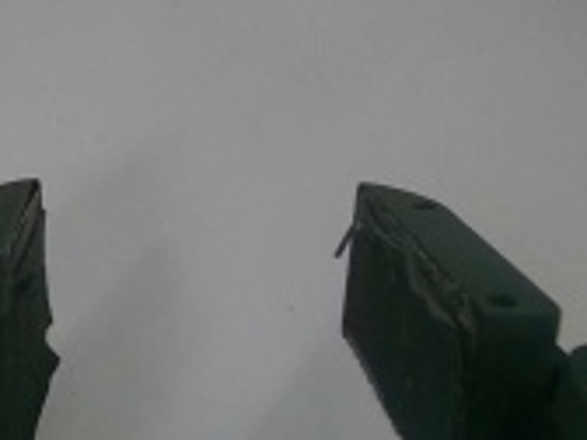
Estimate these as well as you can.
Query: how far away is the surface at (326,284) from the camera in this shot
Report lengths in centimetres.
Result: Approx. 16.8 centimetres
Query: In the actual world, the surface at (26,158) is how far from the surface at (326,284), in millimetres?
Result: Approx. 70 millimetres
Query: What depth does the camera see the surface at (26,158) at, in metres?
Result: Approx. 0.152 metres
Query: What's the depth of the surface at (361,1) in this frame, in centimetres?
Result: Approx. 20.0 centimetres
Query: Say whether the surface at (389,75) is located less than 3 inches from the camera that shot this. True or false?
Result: False
